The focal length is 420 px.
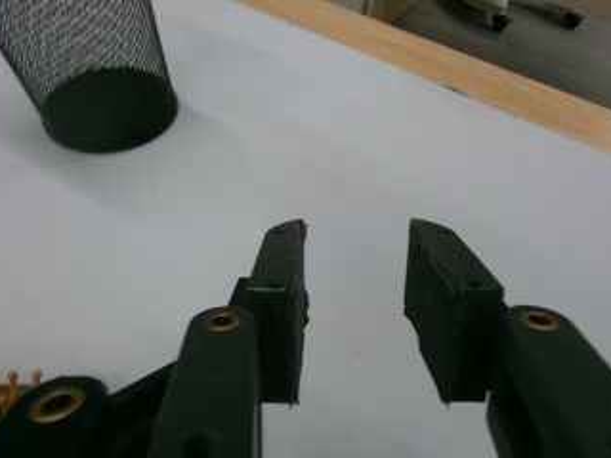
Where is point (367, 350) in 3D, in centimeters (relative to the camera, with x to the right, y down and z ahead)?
(2.9, 5.6, 19.0)

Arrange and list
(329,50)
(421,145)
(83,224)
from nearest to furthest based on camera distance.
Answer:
1. (83,224)
2. (421,145)
3. (329,50)

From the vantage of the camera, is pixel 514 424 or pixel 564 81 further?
pixel 564 81

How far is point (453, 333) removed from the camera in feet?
0.25

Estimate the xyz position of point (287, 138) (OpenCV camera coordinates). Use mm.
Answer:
(-11, -59, 272)

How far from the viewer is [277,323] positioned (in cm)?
7.6

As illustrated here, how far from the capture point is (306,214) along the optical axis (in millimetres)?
235

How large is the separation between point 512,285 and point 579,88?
155.8cm

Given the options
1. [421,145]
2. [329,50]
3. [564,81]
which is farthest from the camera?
[564,81]

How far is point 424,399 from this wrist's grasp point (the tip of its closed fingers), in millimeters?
102

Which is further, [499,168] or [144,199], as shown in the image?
[499,168]

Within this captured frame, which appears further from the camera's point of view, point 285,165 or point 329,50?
point 329,50

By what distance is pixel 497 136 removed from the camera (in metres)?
0.28

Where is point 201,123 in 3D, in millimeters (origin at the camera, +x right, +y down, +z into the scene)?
(-68, -70, 275)

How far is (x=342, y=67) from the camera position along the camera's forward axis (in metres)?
0.32

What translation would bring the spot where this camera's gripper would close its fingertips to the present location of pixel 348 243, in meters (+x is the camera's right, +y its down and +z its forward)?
(0.010, 0.001, 0.112)

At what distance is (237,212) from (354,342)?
95 millimetres

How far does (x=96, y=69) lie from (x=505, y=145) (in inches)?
10.01

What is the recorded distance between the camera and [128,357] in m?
0.18

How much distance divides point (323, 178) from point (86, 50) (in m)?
0.14

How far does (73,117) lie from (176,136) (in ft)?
0.19

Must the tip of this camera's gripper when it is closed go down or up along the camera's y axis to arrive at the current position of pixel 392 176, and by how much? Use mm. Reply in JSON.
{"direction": "up", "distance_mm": 39}

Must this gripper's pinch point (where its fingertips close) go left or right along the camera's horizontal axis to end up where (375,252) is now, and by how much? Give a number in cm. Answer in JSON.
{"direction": "right", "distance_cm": 2.4}

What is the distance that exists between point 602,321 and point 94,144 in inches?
11.60

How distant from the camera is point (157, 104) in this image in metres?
0.25

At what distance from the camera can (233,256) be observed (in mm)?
216

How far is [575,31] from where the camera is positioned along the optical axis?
163.7 cm
